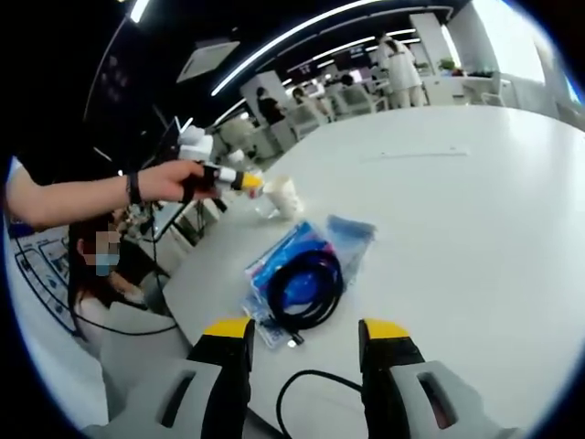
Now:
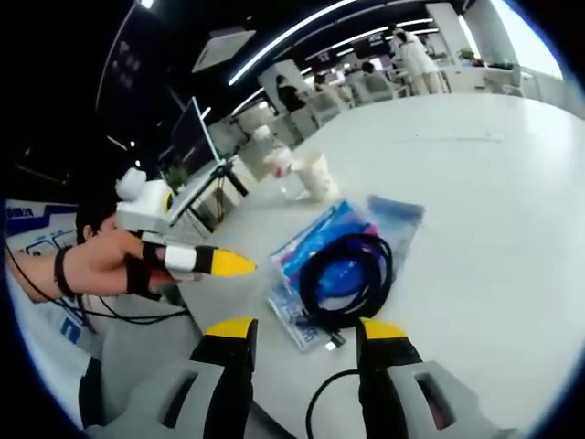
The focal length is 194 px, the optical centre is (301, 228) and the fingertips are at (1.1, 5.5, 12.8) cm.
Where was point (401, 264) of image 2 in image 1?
[353, 276]
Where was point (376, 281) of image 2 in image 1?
[329, 290]
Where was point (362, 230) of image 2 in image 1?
[320, 248]
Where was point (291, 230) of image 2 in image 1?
[262, 245]
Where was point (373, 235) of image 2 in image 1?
[329, 252]
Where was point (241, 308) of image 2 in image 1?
[220, 314]
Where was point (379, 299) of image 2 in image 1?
[331, 306]
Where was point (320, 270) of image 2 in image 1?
[285, 281]
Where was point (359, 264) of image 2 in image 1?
[316, 277]
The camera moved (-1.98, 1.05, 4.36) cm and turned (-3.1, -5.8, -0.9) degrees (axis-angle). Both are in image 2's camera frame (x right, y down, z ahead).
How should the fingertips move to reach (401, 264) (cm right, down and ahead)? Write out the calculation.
In image 1: (353, 276)
Lens distortion: too large to triangulate
Depth by eye ≈ 18.5 cm
Right of the camera ≈ 10.7 cm
Down from the camera ≈ 3.8 cm
From the fingertips = (right, down, depth) − fingertips = (10.7, 3.8, 18.5) − (1.1, 5.5, 12.8) = (9.6, -1.7, 5.7) cm
Between the fingers? no
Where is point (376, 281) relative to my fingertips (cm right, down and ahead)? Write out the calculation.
In image 1: (329, 290)
Lens distortion: too large to triangulate
Depth by eye ≈ 17.9 cm
Right of the camera ≈ 7.5 cm
Down from the camera ≈ 5.2 cm
From the fingertips = (right, down, depth) − fingertips = (7.5, 5.2, 17.9) − (1.1, 5.5, 12.8) = (6.4, -0.3, 5.1) cm
Between the fingers? no
